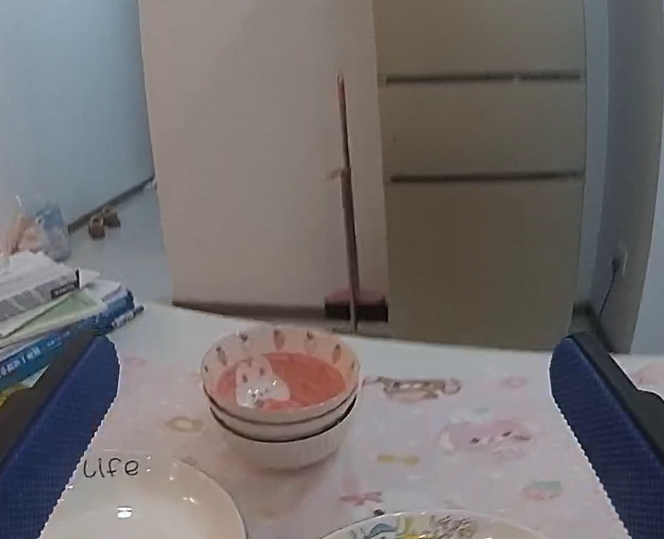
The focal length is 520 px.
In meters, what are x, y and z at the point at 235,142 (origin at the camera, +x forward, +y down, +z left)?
(1.802, -0.449, 0.346)

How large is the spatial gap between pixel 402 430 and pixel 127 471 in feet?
0.777

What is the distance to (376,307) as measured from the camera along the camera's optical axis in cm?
171.7

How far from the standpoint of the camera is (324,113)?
66.76 inches

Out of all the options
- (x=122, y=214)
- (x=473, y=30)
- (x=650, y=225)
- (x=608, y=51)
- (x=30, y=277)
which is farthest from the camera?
(x=122, y=214)

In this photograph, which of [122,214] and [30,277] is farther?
[122,214]

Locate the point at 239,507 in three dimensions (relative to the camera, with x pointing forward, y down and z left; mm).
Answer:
(373, 188, 71)

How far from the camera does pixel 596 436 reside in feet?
0.311

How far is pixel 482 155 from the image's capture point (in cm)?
120.1

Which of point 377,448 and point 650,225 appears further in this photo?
point 650,225

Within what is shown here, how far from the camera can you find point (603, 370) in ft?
0.317

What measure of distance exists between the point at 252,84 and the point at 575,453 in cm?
160.8

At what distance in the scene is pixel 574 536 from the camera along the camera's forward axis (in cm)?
31.2

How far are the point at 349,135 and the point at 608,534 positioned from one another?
1.375 meters

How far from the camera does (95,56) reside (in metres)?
3.086

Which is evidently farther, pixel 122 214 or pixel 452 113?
pixel 122 214

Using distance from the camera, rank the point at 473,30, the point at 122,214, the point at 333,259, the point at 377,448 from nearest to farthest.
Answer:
the point at 377,448, the point at 473,30, the point at 333,259, the point at 122,214

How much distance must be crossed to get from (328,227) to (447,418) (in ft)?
4.683

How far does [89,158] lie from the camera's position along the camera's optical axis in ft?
10.535

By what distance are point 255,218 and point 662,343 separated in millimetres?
1484

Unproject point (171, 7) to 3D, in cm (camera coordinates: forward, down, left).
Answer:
(164.0, -92.4, 58.5)

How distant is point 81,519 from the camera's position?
347 millimetres

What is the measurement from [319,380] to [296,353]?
0.032m
